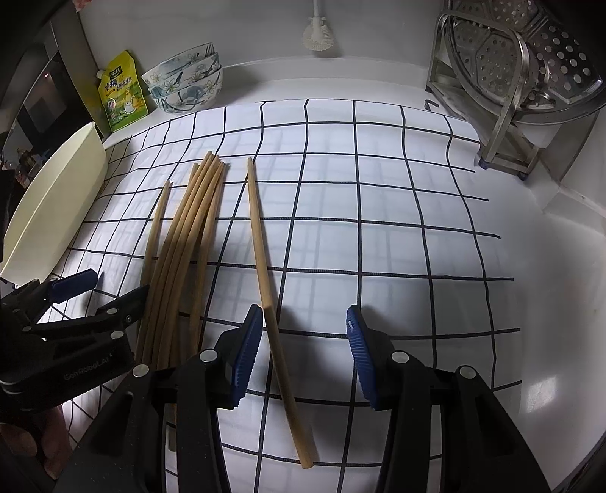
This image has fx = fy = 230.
Measured from the camera, pixel (331, 190) is 177 millimeters away.
Seen from the camera, pixel (418, 278) lies at a depth of 137 millimeters.
From pixel (418, 278) to pixel (265, 395) it is 118 millimeters.
